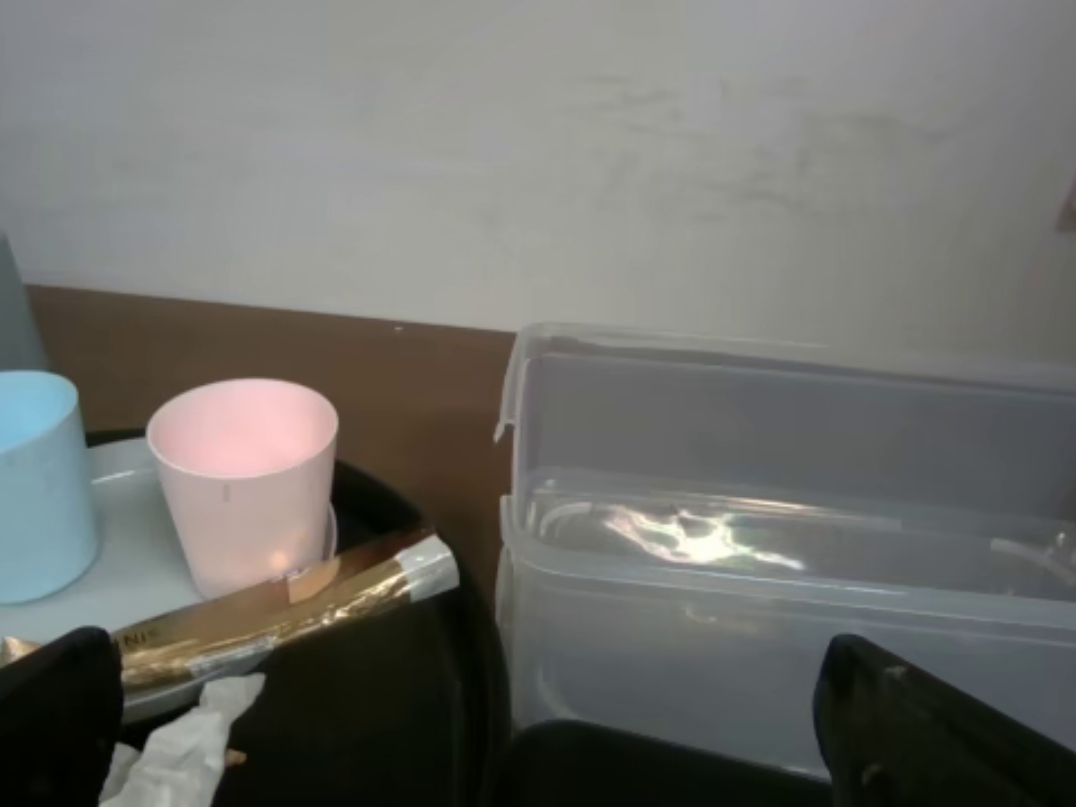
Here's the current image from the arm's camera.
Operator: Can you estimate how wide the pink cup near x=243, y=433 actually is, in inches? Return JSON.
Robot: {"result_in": 2.7}
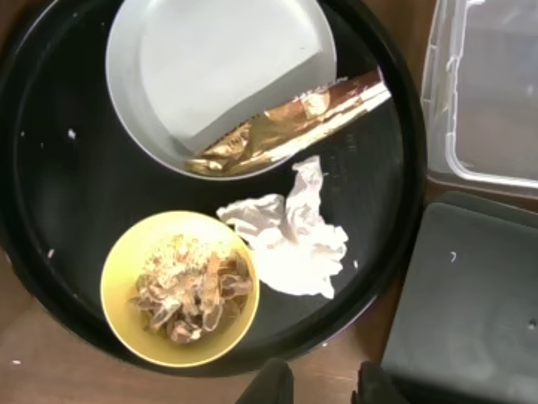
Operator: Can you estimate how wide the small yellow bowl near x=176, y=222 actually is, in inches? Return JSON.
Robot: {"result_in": 4.7}
